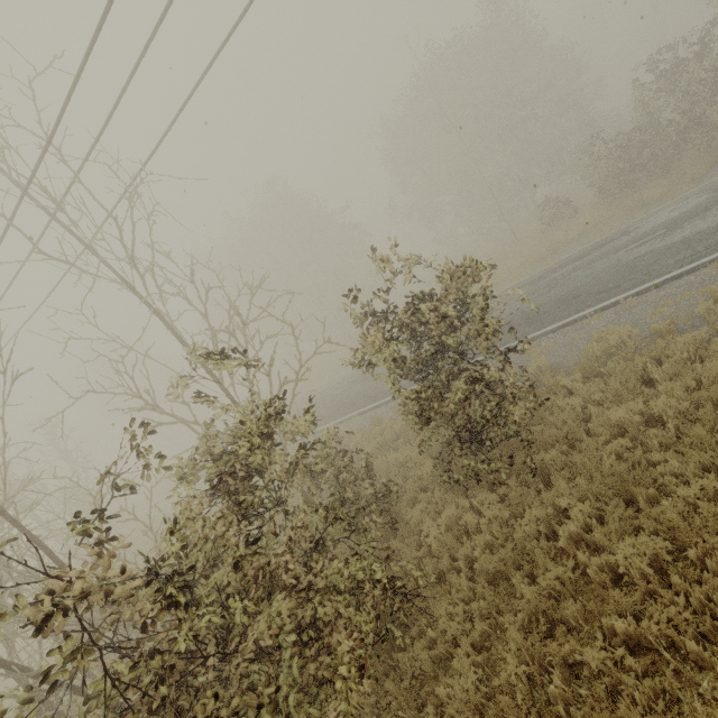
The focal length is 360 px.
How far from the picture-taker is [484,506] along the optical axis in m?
7.28

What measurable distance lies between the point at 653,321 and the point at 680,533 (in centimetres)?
657

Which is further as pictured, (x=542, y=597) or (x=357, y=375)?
(x=357, y=375)

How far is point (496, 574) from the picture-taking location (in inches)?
250

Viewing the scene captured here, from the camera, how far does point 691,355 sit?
7.57 meters

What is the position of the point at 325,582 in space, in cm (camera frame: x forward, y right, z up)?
(517, -48, -322)

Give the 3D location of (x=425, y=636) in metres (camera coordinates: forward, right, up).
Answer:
(5.91, 1.10, -4.57)

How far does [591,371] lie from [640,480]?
373 cm

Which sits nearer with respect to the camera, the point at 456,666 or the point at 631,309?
the point at 456,666

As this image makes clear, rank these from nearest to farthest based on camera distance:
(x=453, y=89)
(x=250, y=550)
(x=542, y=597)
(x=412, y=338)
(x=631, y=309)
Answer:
(x=250, y=550)
(x=542, y=597)
(x=412, y=338)
(x=631, y=309)
(x=453, y=89)

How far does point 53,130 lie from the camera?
6.37m

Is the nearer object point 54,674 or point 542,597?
point 54,674

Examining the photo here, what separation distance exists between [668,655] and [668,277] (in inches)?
405

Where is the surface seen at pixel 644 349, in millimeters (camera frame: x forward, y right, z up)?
(8148, 6481, 216)

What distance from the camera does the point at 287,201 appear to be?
3250 cm

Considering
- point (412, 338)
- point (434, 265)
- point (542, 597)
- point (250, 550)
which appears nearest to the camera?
point (250, 550)

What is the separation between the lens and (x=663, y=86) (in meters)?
17.4

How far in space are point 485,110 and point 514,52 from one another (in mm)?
4027

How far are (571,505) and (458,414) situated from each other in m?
2.40

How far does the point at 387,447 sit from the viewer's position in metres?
12.4

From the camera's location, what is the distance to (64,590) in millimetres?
2770

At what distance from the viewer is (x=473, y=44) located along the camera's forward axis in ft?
83.1
